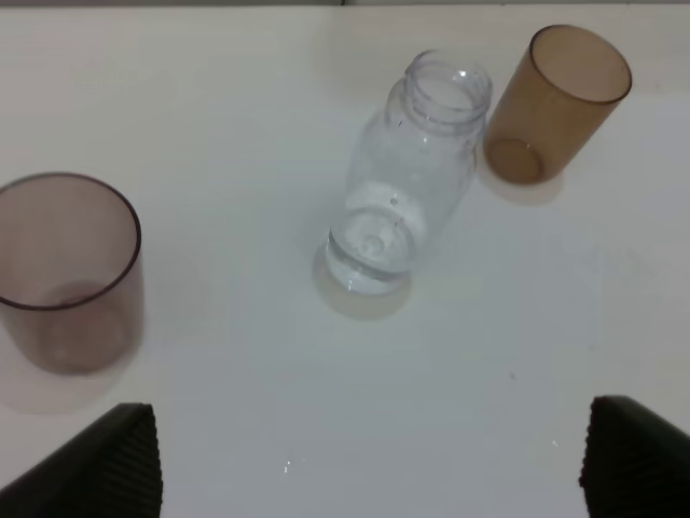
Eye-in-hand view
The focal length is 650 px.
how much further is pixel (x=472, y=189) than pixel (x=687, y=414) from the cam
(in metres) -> 0.063m.
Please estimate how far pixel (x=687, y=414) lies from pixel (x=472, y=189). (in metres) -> 0.182m.
